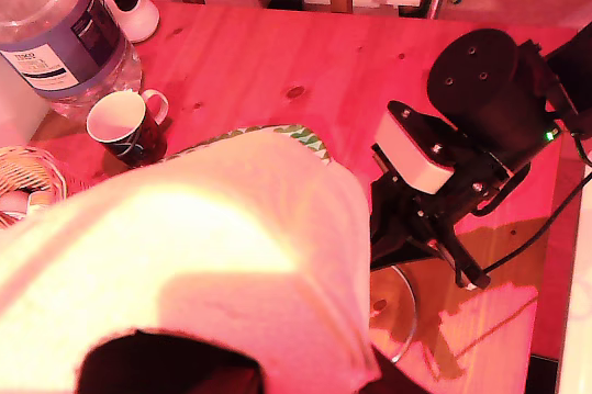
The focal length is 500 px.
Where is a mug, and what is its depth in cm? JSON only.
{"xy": [122, 123], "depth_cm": 66.6}
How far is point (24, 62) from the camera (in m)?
0.636
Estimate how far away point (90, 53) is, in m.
0.657
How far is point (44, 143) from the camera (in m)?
0.764
